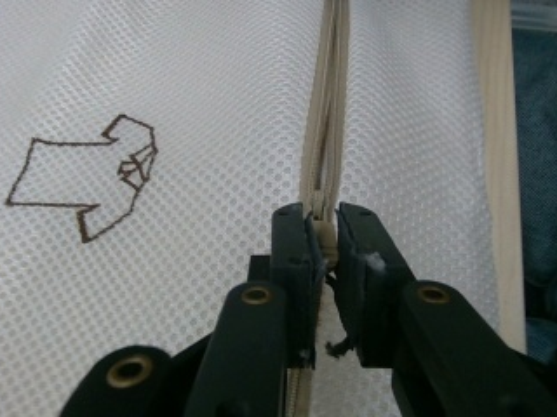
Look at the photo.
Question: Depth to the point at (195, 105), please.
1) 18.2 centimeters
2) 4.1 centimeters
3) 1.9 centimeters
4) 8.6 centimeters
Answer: 1)

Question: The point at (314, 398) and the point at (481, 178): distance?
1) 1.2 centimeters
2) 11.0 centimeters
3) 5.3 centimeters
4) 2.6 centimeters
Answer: 2)

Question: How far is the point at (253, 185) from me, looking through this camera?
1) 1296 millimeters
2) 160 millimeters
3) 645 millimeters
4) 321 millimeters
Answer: 2)

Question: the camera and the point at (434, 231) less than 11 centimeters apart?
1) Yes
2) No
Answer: 2)

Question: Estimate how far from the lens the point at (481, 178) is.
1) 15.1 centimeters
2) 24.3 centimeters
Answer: 1)

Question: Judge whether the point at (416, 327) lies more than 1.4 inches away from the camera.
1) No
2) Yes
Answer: 2)

